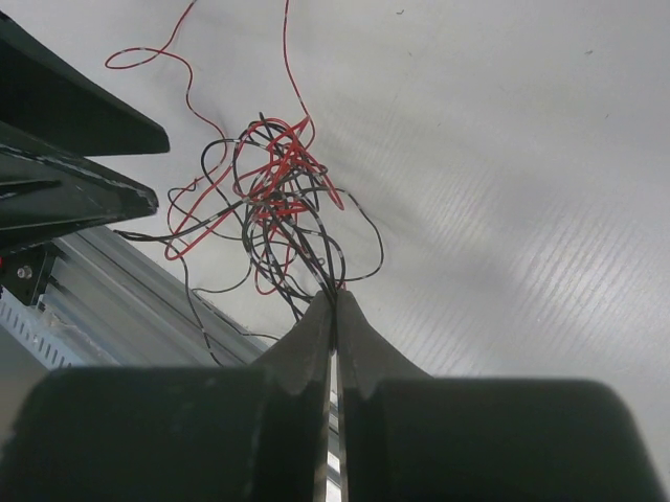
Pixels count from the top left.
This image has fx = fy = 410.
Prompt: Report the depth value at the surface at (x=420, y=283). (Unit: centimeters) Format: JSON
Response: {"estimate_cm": 27}

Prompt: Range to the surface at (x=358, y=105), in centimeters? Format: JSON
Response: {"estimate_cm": 28}

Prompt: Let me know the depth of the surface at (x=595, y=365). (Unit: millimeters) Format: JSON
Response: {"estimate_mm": 241}

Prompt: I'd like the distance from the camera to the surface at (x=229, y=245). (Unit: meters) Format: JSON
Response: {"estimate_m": 0.32}

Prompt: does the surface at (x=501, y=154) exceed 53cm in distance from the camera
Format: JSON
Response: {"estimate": false}

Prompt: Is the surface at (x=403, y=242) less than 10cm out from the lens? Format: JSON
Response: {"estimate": false}

